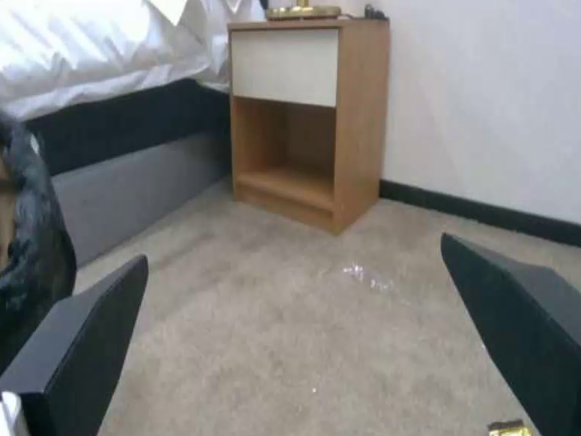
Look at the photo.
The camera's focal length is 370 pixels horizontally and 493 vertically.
Compute the depth of pixel (168, 189) in camera coordinates. Answer in centimeters. -> 115.4
Compare the depth of pixel (529, 389) and pixel (370, 179). Which is farther? -> pixel (370, 179)
Work out how far pixel (94, 103) is from the camera's viewpoint. Answer in centimeters. -> 87.2
